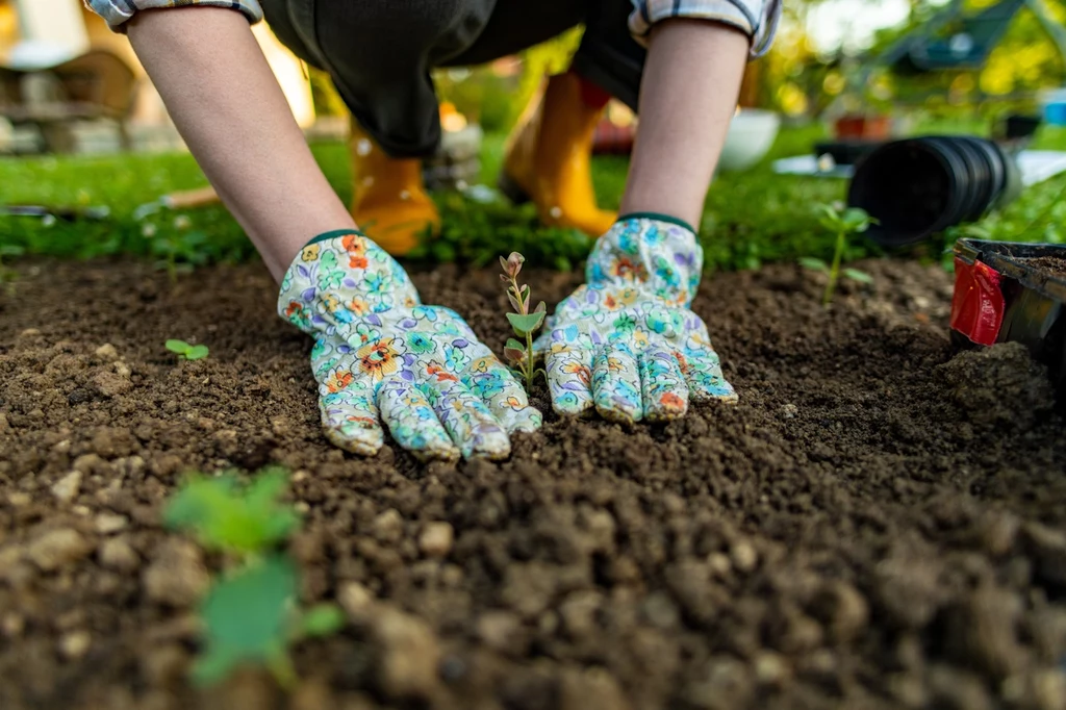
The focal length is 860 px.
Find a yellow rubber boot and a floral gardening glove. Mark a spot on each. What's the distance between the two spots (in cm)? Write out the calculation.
Yellow rubber boot: at (557, 158), depth ≈ 96.3 cm
Floral gardening glove: at (397, 359), depth ≈ 57.0 cm
Offset across the image ≈ 25.1 cm
Depth offset = 96.3 - 57.0 = 39.3 cm
Straight-line distance = √(offset across the image² + depth offset²) = √(25.1² + 39.3²) = 46.6 cm
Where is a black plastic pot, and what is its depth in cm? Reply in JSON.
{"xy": [931, 184], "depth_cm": 87.9}
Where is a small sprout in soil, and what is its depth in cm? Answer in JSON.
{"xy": [251, 575], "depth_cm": 35.5}
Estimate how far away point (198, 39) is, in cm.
58.4
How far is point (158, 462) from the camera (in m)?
0.489
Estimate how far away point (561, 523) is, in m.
0.427
